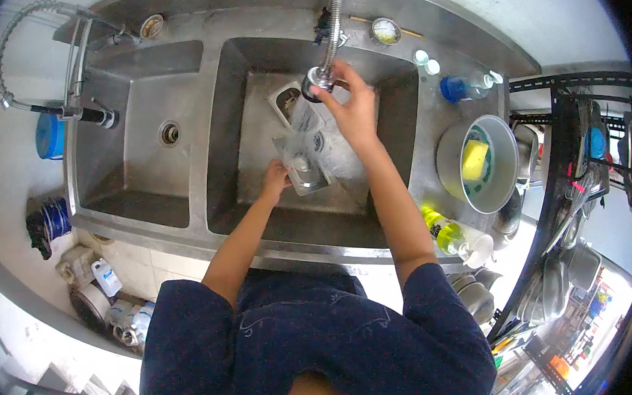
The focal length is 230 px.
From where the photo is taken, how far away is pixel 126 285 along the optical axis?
1459 millimetres

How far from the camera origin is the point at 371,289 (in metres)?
0.581

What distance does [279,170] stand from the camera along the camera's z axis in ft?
1.873

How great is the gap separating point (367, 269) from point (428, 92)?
498mm

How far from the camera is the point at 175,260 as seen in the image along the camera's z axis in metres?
1.423

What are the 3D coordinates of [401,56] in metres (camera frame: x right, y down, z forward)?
(0.229, -0.363, 0.489)

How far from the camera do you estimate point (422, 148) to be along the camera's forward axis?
54.6 cm

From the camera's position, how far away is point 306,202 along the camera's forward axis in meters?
0.873

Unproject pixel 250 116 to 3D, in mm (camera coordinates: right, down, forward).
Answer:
(-240, -302, 799)

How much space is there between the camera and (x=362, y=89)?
28.5 centimetres

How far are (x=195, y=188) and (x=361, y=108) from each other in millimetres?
433

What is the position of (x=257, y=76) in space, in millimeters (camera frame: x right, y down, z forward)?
(-202, -431, 726)

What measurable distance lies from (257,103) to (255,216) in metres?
0.492

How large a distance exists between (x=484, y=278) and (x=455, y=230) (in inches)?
26.41

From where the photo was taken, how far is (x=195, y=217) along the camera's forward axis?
0.531 metres

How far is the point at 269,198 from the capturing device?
51.7 centimetres
